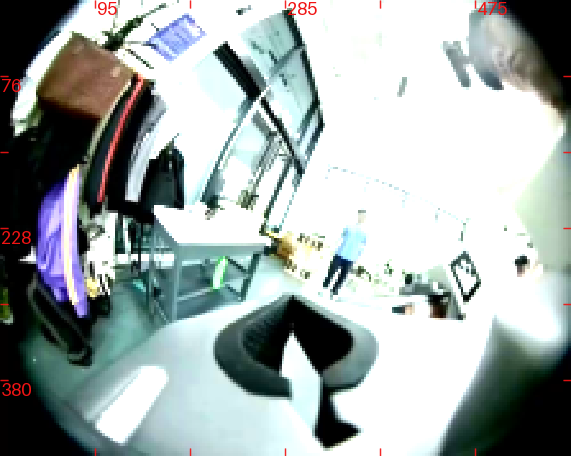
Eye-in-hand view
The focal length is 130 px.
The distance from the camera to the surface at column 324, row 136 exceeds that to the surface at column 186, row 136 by 8ft.
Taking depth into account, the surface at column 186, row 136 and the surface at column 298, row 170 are 9ft apart.
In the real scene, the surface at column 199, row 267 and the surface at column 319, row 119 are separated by 14ft, point to point.
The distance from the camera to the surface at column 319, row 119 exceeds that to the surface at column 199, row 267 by 8ft.
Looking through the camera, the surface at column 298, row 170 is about 11ft away.
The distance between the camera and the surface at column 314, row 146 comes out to 11ft.
